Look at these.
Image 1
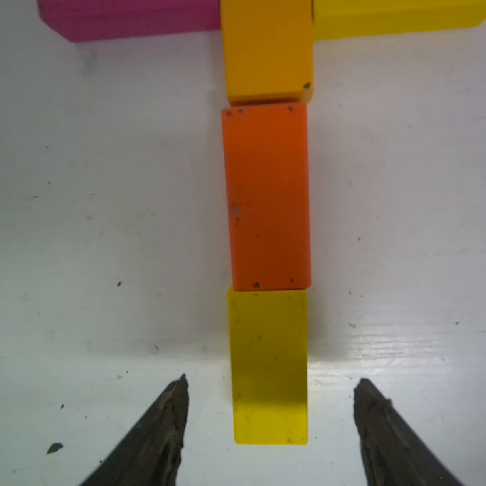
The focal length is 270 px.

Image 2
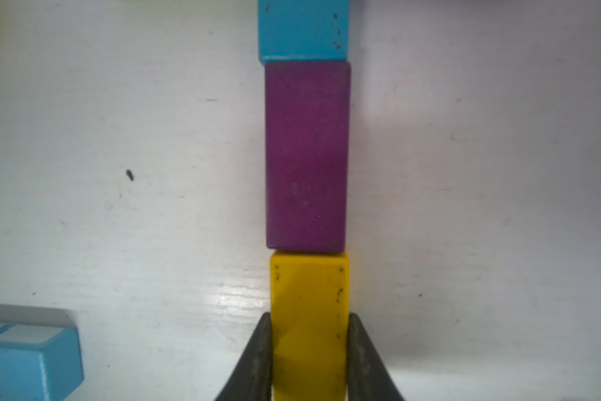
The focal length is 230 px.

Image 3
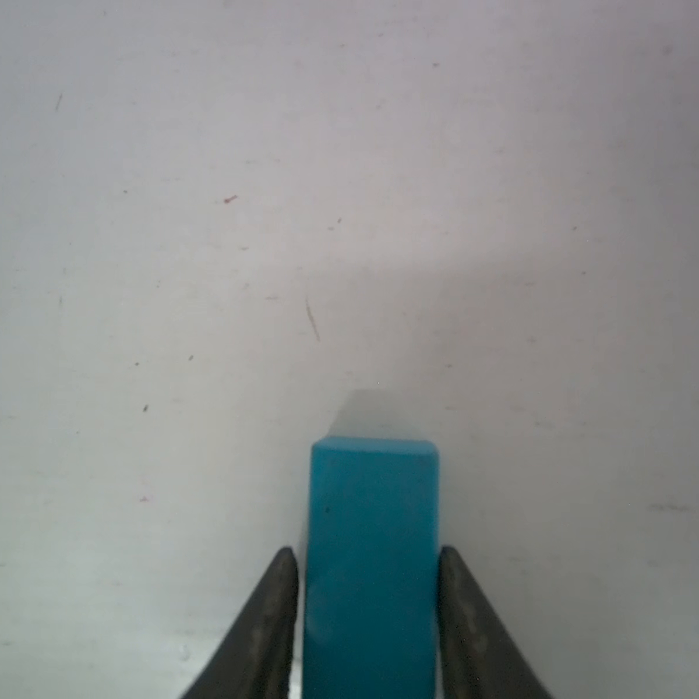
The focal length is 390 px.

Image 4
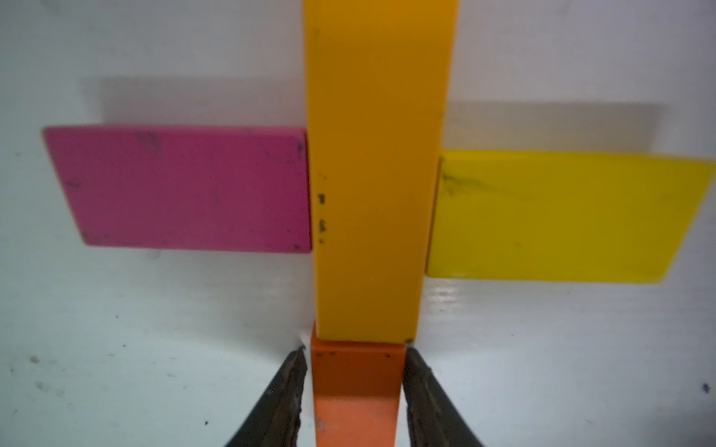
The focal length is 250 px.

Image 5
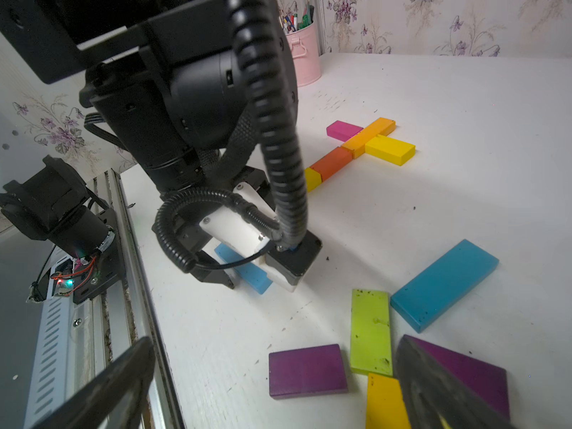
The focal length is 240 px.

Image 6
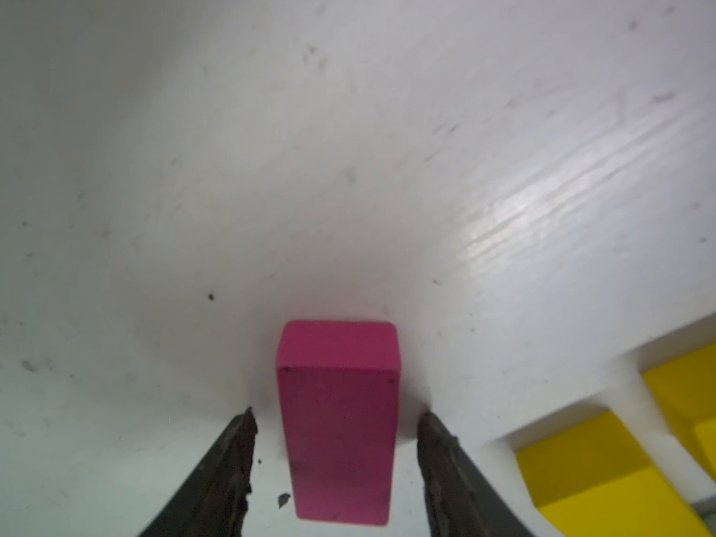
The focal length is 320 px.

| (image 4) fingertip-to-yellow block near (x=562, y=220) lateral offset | 50 mm right. |
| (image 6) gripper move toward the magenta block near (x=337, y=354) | 0 mm right / 35 mm up / 7 mm back. |
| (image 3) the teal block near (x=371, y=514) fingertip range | 20 mm. |
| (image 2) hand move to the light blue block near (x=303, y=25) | 2 mm left / 100 mm up / 24 mm forward. |
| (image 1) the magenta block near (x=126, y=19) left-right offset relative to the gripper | 49 mm left. |
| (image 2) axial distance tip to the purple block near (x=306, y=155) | 11 mm. |
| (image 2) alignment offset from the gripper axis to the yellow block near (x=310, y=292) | 0 mm right / 23 mm up. |
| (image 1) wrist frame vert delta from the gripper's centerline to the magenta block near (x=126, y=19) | 109 mm up. |
